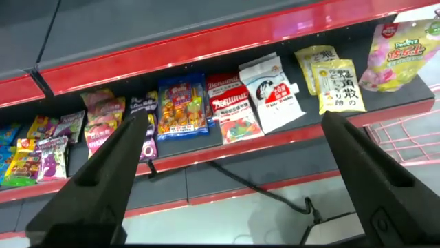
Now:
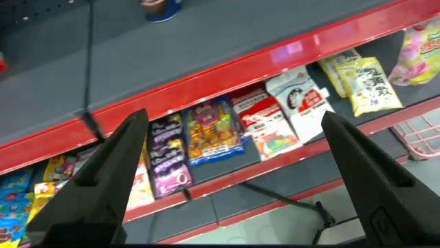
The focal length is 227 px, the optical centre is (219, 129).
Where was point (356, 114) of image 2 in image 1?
[320, 112]
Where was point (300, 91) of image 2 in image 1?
[271, 83]
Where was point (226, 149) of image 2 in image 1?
[192, 129]
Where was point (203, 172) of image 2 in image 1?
[168, 148]
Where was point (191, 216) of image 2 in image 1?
[164, 191]
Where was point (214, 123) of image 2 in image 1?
[186, 104]
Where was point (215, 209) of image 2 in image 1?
[187, 187]
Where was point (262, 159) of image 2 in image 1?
[224, 143]
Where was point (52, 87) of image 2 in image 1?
[15, 45]
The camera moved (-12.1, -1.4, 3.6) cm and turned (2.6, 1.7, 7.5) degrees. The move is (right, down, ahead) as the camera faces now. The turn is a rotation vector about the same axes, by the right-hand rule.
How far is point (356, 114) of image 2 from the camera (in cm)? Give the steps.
In image 1: (320, 112)
Lens distortion: small
Corrected for the turn = (320, 112) rotated by (-2.6, -1.7, -7.5) degrees = (309, 110)
Parallax in x = 309 − 356 = -47 px
Pixels from centre = 309 − 219 = 90 px
Depth = (focal length × move right − pixels from centre × move ahead) ÷ parallax = (227 × (-12.1) − 90 × 3.6) ÷ (-47) = (-2746.7 − 324) ÷ (-47) = -3070.7 ÷ (-47) = 65.3 cm
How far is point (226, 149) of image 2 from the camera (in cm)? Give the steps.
In image 1: (192, 129)
Lens distortion: small
Corrected for the turn = (192, 129) rotated by (-2.6, -1.7, -7.5) degrees = (186, 143)
Parallax in x = 186 − 226 = -40 px
Pixels from centre = 186 − 219 = -33 px
Depth = (focal length × move right − pixels from centre × move ahead) ÷ parallax = (227 × (-12.1) − (-33) × 3.6) ÷ (-40) = (-2746.7 − (-118.8)) ÷ (-40) = -2627.9 ÷ (-40) = 65.7 cm
